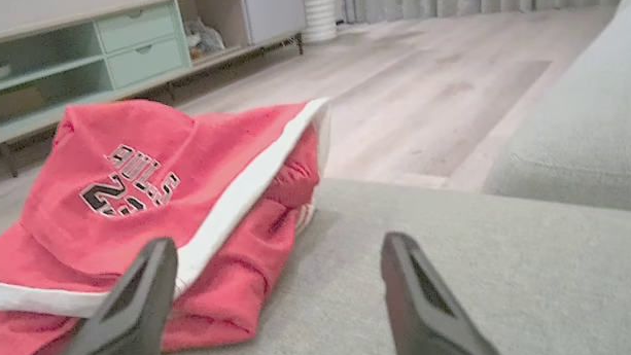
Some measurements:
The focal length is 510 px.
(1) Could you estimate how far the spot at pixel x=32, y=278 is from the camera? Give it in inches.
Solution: Approx. 11.5 in
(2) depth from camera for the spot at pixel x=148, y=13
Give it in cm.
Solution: Approx. 219.2 cm
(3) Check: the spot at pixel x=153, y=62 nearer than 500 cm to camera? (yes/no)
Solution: Yes
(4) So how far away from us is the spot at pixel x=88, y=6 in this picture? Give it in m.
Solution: Approx. 2.293 m
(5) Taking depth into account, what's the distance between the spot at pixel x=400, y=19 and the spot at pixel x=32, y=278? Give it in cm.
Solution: Approx. 377.2 cm
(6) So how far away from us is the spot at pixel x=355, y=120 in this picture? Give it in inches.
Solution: Approx. 71.4 in
